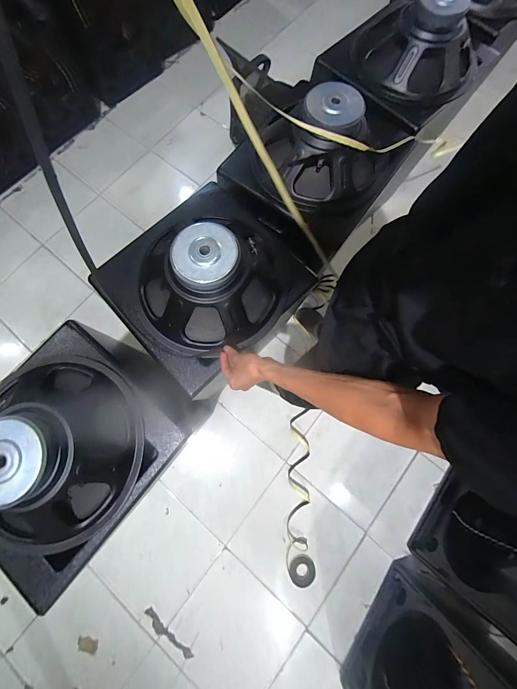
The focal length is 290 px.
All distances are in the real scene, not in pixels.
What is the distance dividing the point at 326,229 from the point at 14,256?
60.98 inches

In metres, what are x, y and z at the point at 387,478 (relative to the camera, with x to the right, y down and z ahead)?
(0.502, 0.521, 1.334)

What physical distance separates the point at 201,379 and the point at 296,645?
1147mm

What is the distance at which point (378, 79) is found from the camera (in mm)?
779

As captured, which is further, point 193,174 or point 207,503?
point 193,174

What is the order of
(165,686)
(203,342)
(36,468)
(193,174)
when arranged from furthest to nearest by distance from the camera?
(193,174) → (165,686) → (203,342) → (36,468)

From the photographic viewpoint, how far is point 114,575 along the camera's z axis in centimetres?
115.4

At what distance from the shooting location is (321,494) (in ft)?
4.253

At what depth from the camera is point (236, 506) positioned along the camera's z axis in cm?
125.5

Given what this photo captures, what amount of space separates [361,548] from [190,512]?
2.206 feet

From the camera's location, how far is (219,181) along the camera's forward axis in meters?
0.732

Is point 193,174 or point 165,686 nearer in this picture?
point 165,686

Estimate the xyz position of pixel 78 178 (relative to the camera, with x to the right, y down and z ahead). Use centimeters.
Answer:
(-93.0, -86.1, 131.8)

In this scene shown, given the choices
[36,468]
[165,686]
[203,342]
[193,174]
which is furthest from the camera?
[193,174]

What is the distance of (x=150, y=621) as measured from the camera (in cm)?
116.5

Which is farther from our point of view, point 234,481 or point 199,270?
point 234,481

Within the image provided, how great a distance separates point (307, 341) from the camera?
1343mm

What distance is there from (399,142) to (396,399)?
28.81 inches

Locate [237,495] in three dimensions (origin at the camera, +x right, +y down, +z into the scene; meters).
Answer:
(-0.101, 0.588, 1.261)

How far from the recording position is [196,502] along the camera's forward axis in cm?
122.8

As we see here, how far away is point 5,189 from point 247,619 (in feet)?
7.076

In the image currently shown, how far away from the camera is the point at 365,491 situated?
1.329 meters

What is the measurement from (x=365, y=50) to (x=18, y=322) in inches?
67.03
